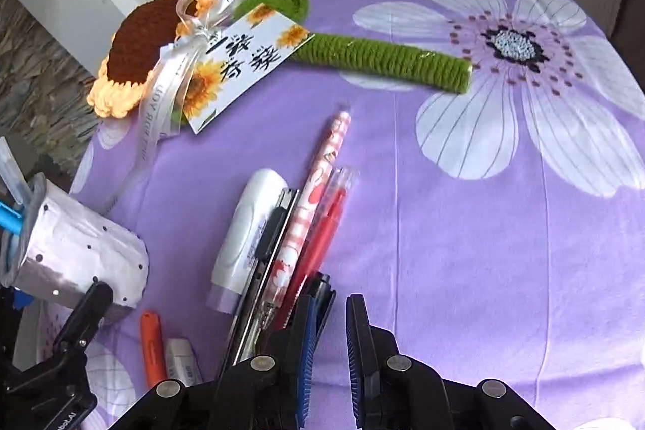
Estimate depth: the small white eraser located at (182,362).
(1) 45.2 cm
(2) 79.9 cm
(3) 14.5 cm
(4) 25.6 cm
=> (3)
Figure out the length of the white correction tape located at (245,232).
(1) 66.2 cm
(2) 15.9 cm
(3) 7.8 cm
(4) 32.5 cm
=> (3)
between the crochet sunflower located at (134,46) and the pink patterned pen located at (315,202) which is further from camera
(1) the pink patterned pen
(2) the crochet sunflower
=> (2)
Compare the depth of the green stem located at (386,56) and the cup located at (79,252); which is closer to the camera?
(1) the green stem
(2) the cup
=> (2)
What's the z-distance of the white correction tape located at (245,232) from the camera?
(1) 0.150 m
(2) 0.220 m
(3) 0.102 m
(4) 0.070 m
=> (1)
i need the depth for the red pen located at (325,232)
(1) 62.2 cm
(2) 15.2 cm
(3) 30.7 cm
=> (2)
